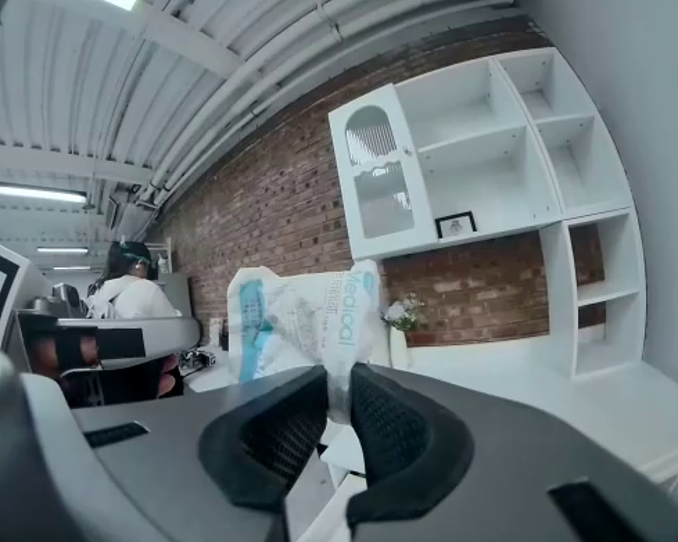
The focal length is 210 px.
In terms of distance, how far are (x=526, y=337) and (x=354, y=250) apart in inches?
31.72

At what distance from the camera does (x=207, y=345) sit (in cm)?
168.8

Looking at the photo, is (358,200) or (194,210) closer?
(358,200)

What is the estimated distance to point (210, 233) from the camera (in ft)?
5.798

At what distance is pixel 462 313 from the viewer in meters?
0.825

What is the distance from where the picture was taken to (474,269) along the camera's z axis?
79.3cm

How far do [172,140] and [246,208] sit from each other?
138.3cm

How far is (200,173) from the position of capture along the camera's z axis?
1889mm

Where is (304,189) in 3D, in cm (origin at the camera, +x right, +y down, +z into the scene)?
(-21.3, -49.7, 121.3)

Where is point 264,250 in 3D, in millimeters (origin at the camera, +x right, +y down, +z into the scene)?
(-517, -141, 1399)

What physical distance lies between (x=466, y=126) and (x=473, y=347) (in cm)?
95.1

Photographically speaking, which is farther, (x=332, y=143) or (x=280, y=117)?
(x=280, y=117)

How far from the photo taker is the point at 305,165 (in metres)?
1.202

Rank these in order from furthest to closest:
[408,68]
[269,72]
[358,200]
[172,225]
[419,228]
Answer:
[172,225], [269,72], [408,68], [358,200], [419,228]

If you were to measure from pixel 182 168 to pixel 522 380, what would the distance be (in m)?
2.739

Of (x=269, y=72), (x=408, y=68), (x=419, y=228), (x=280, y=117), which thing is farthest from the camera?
(x=280, y=117)

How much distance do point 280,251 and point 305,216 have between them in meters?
0.287

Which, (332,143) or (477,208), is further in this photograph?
(332,143)

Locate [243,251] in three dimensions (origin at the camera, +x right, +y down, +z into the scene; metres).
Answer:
(-0.729, -0.143, 1.517)

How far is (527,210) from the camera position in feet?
2.023

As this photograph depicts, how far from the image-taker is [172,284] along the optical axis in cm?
177.6

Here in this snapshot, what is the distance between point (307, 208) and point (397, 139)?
2.313ft

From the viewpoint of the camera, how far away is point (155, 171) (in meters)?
1.994
